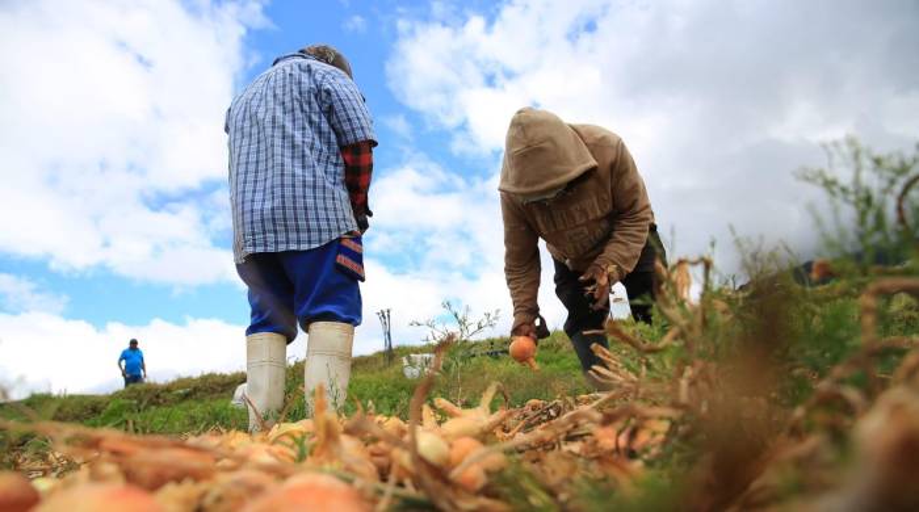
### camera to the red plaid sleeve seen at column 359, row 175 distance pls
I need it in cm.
About 366.3 centimeters

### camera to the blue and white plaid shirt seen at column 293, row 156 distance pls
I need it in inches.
About 138.8 inches

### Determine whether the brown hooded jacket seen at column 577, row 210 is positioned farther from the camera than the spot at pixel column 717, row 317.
Yes

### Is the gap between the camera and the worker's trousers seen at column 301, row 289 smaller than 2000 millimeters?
No

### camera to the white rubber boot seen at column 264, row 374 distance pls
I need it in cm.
About 339.2 centimeters

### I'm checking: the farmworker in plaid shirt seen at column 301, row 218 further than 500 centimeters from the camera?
No

